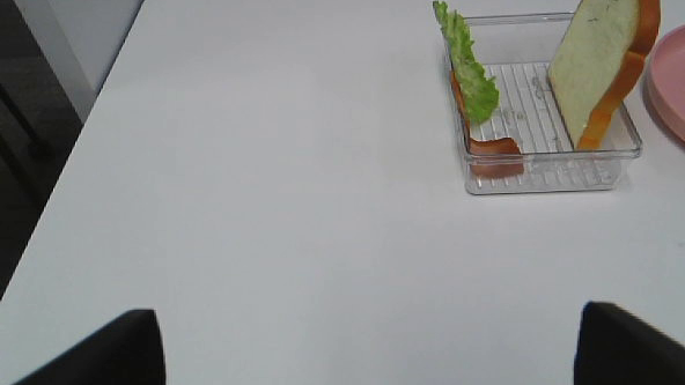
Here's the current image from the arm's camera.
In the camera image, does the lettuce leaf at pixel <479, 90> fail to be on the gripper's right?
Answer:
no
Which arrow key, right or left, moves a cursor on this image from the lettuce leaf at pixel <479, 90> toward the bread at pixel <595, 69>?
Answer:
right
